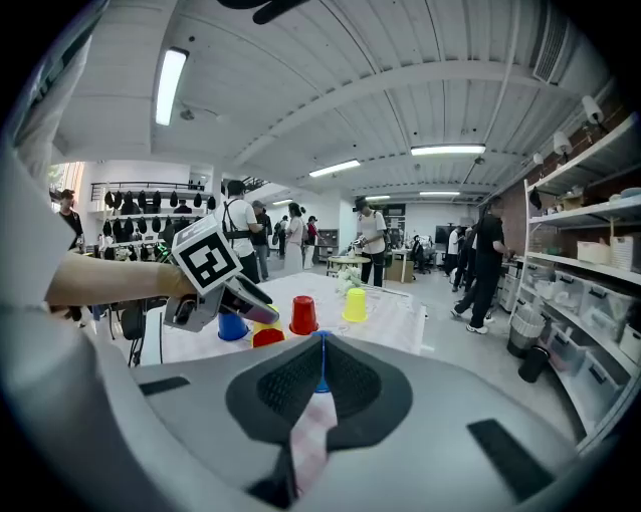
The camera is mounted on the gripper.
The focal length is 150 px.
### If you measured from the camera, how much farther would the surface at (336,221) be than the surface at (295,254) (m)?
Roughly 2.58 m

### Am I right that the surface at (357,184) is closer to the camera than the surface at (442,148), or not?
No

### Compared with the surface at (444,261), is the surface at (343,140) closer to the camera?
Yes

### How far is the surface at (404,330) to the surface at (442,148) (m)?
Roughly 2.84 m

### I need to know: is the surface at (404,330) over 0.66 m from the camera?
No

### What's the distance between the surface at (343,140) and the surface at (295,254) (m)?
Roughly 2.35 m

